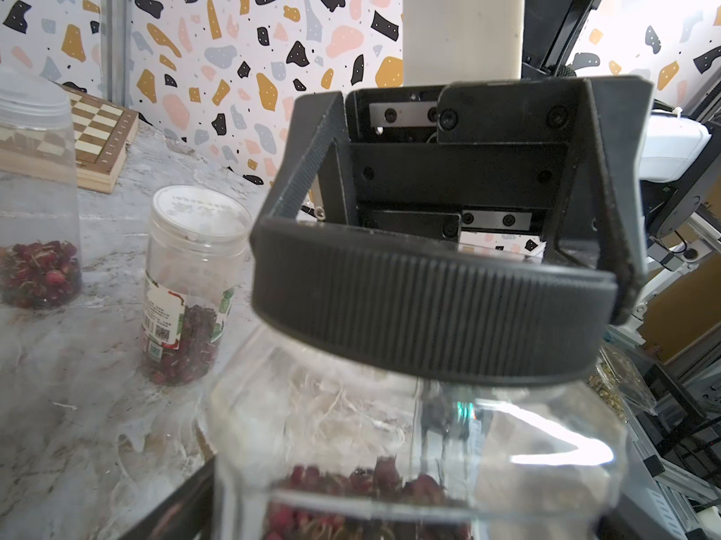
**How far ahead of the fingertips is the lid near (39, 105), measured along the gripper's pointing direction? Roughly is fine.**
17 centimetres

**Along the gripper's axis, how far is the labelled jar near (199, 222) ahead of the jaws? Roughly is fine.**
15 centimetres

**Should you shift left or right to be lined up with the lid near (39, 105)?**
Left

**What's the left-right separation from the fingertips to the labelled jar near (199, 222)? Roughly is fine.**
14 centimetres to the left

